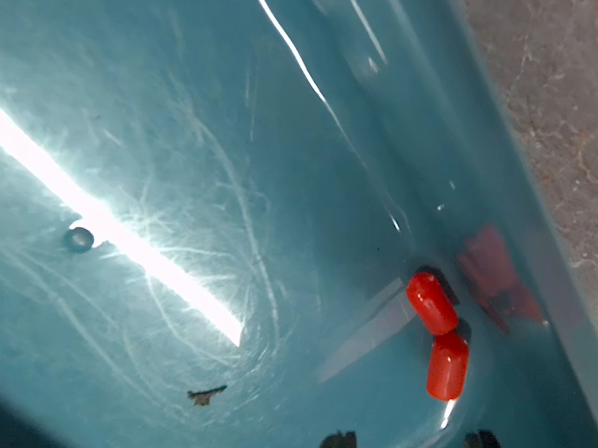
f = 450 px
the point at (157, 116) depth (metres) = 0.11
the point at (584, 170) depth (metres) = 0.11
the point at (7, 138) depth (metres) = 0.11
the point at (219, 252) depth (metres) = 0.12
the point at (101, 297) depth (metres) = 0.12
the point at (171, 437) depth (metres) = 0.14
